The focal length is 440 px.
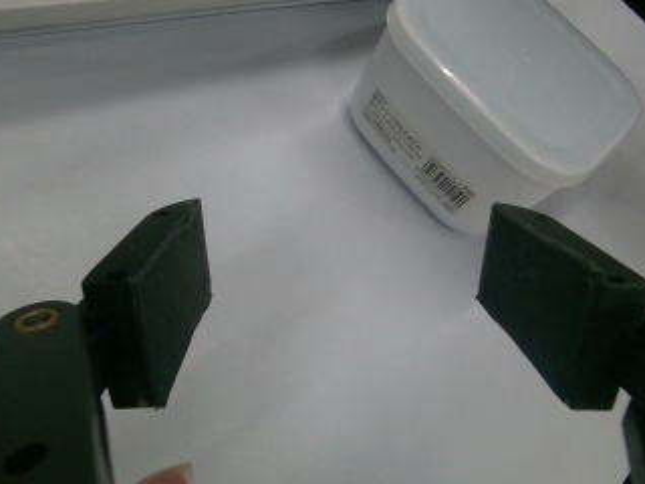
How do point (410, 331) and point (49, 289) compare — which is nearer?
point (49, 289)

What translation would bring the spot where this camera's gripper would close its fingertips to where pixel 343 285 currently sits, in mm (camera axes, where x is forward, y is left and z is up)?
(79, -6, -23)

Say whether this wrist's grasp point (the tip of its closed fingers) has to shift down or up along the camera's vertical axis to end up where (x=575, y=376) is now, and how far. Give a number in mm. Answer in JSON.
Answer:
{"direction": "down", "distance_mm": 29}

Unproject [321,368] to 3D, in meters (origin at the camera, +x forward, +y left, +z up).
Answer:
(0.165, 0.000, -0.048)

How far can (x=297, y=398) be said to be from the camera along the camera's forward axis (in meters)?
0.156

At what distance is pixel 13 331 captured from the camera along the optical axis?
0.220 ft

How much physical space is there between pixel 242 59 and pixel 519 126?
141 mm

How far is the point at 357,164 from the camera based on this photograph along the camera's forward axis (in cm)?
22.4

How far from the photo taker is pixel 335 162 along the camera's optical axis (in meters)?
0.219

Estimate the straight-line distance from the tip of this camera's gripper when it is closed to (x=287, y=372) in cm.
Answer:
7.5

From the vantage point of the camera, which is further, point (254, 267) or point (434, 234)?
point (434, 234)

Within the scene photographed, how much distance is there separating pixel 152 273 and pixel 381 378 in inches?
4.73

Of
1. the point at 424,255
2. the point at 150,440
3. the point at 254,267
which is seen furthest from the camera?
the point at 424,255

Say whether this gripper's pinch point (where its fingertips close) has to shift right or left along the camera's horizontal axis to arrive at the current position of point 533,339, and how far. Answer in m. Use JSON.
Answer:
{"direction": "right", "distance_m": 0.041}

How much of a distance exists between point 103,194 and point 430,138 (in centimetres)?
13.8

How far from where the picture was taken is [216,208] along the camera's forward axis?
181 millimetres

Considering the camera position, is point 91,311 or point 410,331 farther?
point 410,331

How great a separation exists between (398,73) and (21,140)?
6.10 inches

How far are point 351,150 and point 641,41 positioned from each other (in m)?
0.426

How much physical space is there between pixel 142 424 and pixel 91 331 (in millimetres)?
78

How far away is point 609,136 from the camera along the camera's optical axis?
0.193m

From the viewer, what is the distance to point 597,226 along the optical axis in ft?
0.896

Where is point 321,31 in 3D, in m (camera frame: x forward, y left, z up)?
(0.266, 0.001, 0.128)

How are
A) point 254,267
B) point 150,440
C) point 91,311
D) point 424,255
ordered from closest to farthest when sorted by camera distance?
point 91,311, point 150,440, point 254,267, point 424,255

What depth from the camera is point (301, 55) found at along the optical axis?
248 mm

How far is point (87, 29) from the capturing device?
200 millimetres

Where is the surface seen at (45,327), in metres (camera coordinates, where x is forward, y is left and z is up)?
(0.068, 0.044, -0.014)
